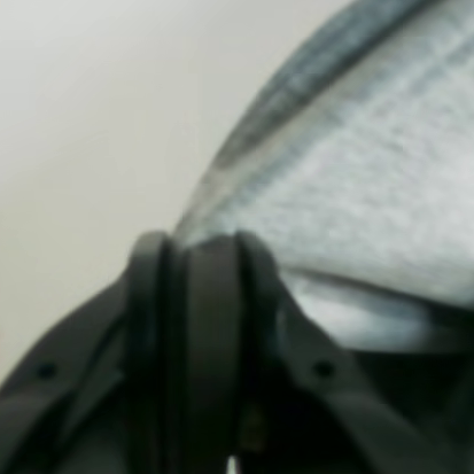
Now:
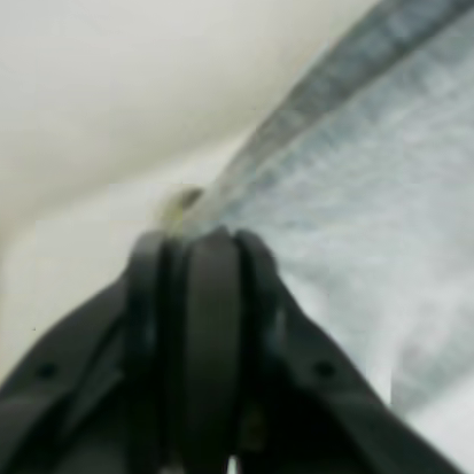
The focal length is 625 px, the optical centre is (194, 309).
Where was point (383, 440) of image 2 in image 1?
on the gripper
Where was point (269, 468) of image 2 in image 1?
on the gripper
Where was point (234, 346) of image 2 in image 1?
on the gripper
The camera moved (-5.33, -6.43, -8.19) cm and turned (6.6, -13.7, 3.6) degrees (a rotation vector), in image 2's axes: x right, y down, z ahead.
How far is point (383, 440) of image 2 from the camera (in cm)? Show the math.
Match in image 1: it moves with the camera, so can't triangulate
Estimated depth ≈ 7.2 cm
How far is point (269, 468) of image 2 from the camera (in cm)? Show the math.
Match in image 1: it moves with the camera, so can't triangulate
Estimated depth ≈ 9.7 cm
